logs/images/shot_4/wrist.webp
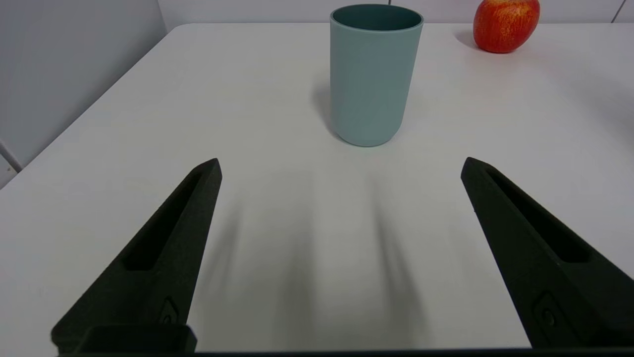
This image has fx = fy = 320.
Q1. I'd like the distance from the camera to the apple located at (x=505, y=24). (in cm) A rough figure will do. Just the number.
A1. 42

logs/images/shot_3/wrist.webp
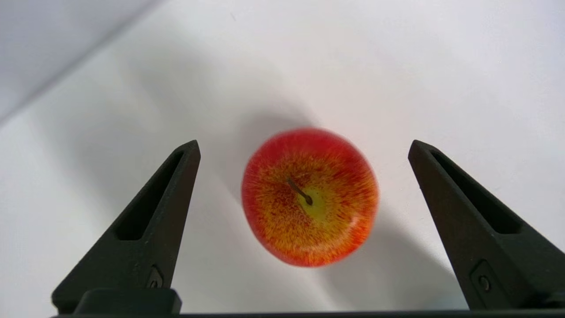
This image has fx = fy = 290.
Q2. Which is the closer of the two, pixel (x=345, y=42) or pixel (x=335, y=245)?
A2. pixel (x=335, y=245)

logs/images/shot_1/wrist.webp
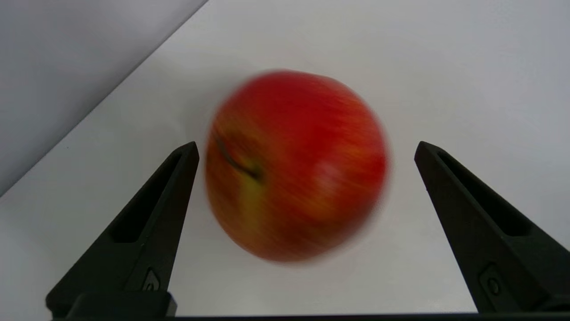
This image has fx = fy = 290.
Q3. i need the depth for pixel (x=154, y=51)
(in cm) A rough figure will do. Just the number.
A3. 21

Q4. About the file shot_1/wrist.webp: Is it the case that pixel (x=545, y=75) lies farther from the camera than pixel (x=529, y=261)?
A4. yes

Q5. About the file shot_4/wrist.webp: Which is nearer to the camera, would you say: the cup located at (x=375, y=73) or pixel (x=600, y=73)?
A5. cup located at (x=375, y=73)

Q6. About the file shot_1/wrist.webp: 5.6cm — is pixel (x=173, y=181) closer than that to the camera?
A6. no

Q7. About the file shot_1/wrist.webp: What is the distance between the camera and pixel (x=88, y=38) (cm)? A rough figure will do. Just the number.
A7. 16

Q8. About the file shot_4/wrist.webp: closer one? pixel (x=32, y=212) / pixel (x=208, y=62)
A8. pixel (x=32, y=212)

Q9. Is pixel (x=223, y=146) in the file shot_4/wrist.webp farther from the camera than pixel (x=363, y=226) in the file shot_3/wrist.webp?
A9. yes

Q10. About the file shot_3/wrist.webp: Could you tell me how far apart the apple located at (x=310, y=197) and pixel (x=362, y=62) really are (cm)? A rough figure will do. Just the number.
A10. 14

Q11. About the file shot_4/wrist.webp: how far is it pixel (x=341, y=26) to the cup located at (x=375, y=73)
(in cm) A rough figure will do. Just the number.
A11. 4

